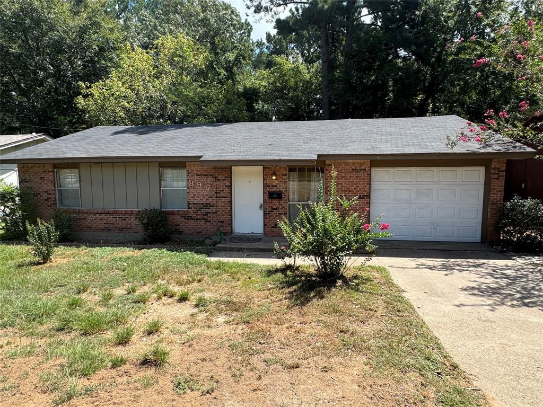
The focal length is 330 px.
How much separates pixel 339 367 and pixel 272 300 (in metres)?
1.84

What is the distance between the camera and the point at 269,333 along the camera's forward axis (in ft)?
13.2

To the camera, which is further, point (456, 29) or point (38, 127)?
point (38, 127)

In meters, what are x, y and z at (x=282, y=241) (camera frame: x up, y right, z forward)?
(-1.06, 0.30, 9.26)

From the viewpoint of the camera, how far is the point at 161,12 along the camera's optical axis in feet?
114

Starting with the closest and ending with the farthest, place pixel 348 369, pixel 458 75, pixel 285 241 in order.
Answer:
pixel 348 369 < pixel 285 241 < pixel 458 75

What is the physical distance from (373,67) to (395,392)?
1994 cm

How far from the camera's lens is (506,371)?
3291 millimetres

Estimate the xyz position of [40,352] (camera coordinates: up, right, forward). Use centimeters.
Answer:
(-164, -254, 369)

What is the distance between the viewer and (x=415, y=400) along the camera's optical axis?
284 cm

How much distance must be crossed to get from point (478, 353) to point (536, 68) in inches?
326

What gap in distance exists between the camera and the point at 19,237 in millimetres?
10281

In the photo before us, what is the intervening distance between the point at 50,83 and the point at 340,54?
64.6ft

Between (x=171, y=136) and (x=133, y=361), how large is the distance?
9.48m

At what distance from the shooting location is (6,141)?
17.0 meters

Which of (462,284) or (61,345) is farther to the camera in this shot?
(462,284)

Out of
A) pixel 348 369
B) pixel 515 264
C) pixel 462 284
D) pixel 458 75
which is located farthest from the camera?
pixel 458 75

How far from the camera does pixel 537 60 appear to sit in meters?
8.37

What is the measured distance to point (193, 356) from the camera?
358 centimetres

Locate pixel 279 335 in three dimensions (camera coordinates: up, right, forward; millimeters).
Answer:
(-1570, 91, 3975)

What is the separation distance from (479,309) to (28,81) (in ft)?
93.5

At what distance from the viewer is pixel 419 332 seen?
4.02 m

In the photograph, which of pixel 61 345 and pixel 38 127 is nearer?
pixel 61 345
